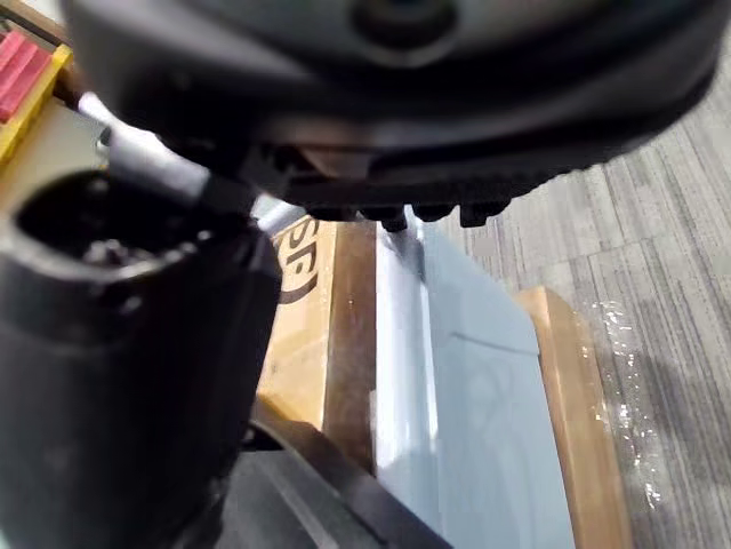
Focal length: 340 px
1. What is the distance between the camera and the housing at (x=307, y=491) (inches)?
4.9 inches.
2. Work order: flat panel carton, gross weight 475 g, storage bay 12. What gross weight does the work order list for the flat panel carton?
The work order lists a gross weight of 475 g.
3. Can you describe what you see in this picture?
Black mechanical parts fill the top and left of the view, with cardboard, a smooth pale panel and clear plastic wrap on a grey patterned floor beyond them.
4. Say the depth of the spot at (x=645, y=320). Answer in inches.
23.4 inches.
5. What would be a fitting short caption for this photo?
Black robot hardware above cardboard boxes
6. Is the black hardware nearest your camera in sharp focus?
No, the black parts closest to the camera look blurry.
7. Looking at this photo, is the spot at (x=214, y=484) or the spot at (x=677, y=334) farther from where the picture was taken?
The spot at (x=677, y=334).
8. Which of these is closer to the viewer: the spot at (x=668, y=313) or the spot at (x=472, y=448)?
The spot at (x=472, y=448).
